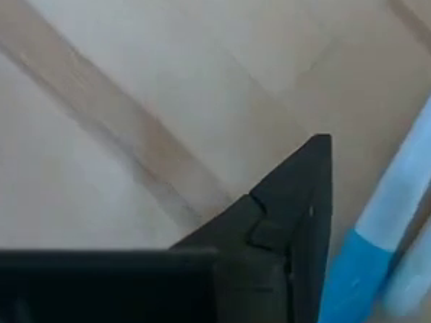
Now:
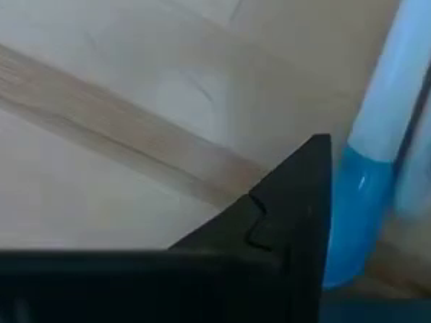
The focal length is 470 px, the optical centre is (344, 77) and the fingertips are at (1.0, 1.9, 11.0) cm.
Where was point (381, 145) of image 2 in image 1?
[382, 236]
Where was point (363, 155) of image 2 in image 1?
[365, 239]
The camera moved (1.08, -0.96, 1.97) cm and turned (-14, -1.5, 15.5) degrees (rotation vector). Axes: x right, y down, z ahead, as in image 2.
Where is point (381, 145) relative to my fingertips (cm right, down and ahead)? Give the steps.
Same point in image 1: (382, 236)
Lens distortion: small
With the camera's turn undone = (382, 236) rotated by (14, 1.5, -15.5) degrees = (417, 101)
Shift in y = 101 - 145 = -44 px
Pixels from centre = 101 - 77 = 24 px
Depth = (focal length · move down - pixels from centre · move ahead) / shift = (470 · (-0.96) - 24 · 1.97) / (-44) = (-451.2 - 47.28) / (-44) = -498.48 / (-44) = 11.3 cm
Right of the camera = (x - centre x) · depth / focal length = (381 - 344) · 11.3 / 470 = 0.9 cm
Down from the camera = (y - centre y) · depth / focal length = (145 - 77) · 11.3 / 470 = 1.6 cm
Offset = (right, down, depth) - fingertips = (0.9, 1.6, 11.3) - (1.0, 1.9, 11.0) = (-0.1, -0.3, 0.3) cm
Between the fingers? yes
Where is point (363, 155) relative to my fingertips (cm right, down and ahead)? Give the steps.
Same point in image 1: (365, 239)
Lens distortion: small
With the camera's turn undone = (365, 239) rotated by (14, 1.5, -15.5) degrees = (401, 107)
Shift in y = 107 - 155 = -48 px
Pixels from centre = 107 - 77 = 30 px
Depth = (focal length · move down - pixels from centre · move ahead) / shift = (470 · (-0.96) - 30 · 1.97) / (-48) = (-451.2 - 59.1) / (-48) = -510.3 / (-48) = 10.6 cm
Right of the camera = (x - centre x) · depth / focal length = (363 - 344) · 10.6 / 470 = 0.4 cm
Down from the camera = (y - centre y) · depth / focal length = (155 - 77) · 10.6 / 470 = 1.8 cm
Offset = (right, down, depth) - fingertips = (0.4, 1.8, 10.6) - (1.0, 1.9, 11.0) = (-0.6, -0.1, -0.4) cm
Between the fingers? yes
